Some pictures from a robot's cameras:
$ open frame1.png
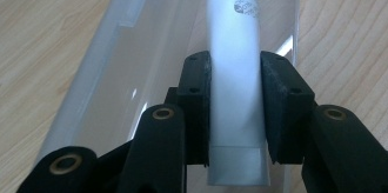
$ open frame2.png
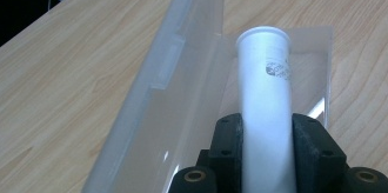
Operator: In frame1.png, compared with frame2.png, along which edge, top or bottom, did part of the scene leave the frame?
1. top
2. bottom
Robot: 1
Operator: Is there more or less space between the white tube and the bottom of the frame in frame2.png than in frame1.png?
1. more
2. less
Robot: 2
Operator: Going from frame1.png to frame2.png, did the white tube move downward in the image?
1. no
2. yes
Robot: 2
